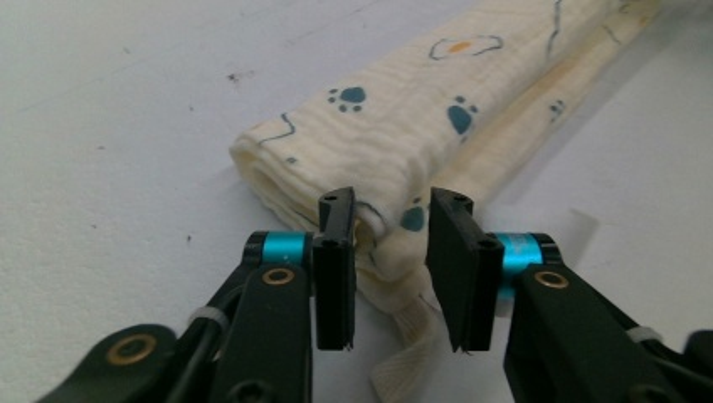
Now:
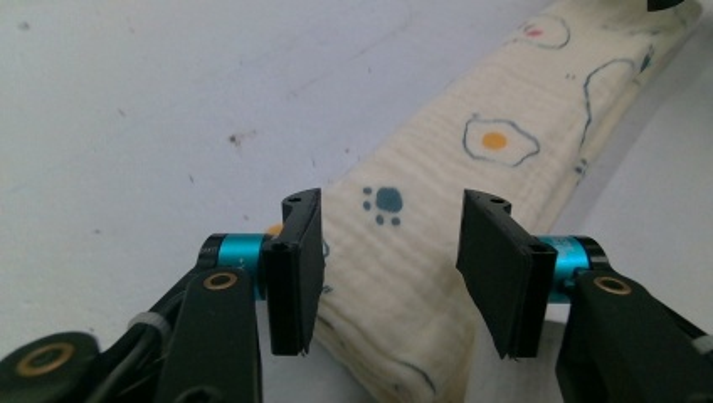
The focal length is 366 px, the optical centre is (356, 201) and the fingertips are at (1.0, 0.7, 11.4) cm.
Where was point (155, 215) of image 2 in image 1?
[156, 137]
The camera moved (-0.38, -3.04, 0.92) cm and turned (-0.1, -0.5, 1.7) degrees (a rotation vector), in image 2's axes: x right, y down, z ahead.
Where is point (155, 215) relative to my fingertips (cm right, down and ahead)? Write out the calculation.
Match in image 1: (156, 137)
Lens distortion: small
With the camera's turn undone = (156, 137) rotated by (0.1, 0.5, -1.7) degrees = (158, 143)
Shift in y = 143 − 215 = -72 px
Pixels from centre = 143 − 201 = -58 px
Depth = (focal length × move down − pixels from centre × move ahead) / shift = (366 × (-3.04) − (-58) × 0.92) / (-72) = (-1112.64 − (-53.36)) / (-72) = -1059.28 / (-72) = 14.7 cm
Right of the camera = (x − centre x) × depth / focal length = (155 − 356) × 14.7 / 366 = -8.1 cm
Down from the camera = (y − centre y) × depth / focal length = (215 − 201) × 14.7 / 366 = 0.6 cm
From the fingertips = (right, down, depth) − fingertips = (-8.1, 0.6, 14.7) − (1.0, 0.7, 11.4) = (-9.1, -0.1, 3.3) cm
Between the fingers? no
